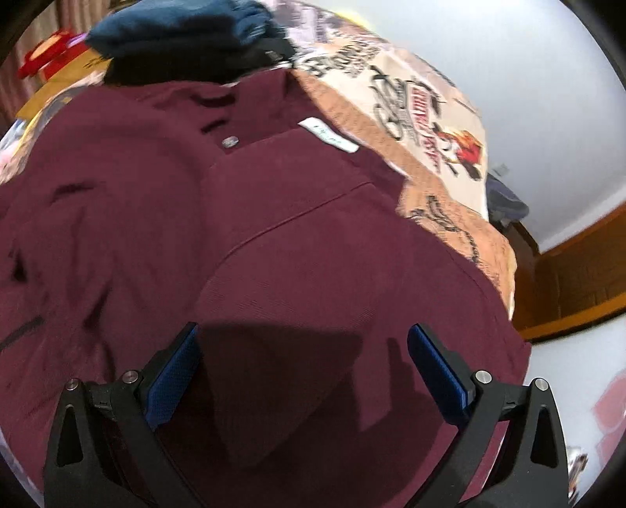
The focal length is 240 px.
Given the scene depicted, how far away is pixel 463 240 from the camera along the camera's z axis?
230mm

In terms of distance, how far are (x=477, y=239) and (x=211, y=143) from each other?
0.296m

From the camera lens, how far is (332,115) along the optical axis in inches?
9.64

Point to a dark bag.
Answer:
[504,203]

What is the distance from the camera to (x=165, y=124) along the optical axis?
0.525ft

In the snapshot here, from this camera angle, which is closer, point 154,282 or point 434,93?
point 154,282

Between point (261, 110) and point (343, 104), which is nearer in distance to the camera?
point (261, 110)

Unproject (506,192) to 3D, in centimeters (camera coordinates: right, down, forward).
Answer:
(117.4, -39.1, 100.6)

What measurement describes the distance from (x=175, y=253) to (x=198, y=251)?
15 mm

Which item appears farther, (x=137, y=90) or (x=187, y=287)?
(x=137, y=90)

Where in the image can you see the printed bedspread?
(423, 117)

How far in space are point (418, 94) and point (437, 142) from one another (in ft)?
0.460

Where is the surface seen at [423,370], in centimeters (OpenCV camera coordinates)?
(5.2, 4.9, 8.9)

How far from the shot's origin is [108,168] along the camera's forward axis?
0.129 meters

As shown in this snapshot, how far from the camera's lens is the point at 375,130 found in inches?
10.71

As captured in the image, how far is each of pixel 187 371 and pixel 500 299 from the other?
0.262m

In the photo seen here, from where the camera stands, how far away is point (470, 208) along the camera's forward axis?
1.178 feet

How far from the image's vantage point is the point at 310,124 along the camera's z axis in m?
0.217

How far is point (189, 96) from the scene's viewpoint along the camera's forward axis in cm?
17.4
